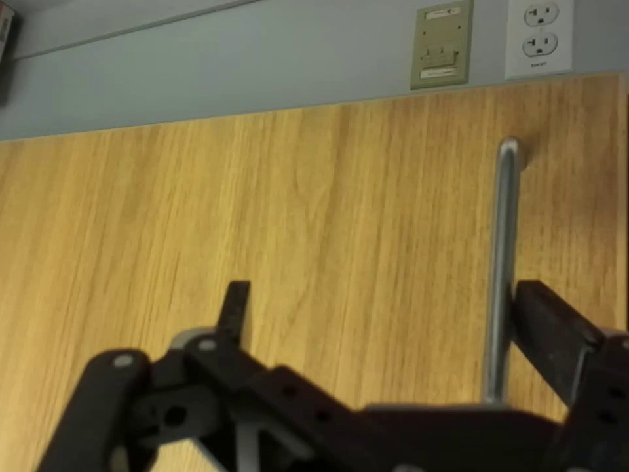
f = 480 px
Operator: The point at (52, 63) and the handle at (504, 249): which one is nearer to the camera? Answer in a sentence.
Robot: Between the point at (52, 63) and the handle at (504, 249), the lens is nearest to the handle at (504, 249).
Operator: If I'm looking through this camera, how far away is the point at (268, 223)? Answer in a sentence.
Robot: By my estimate, the point at (268, 223) is 23.7 centimeters from the camera.
Operator: Camera-to-point at (208, 292) range? Answer in a sentence.
Robot: The point at (208, 292) is at a depth of 24.5 centimeters.
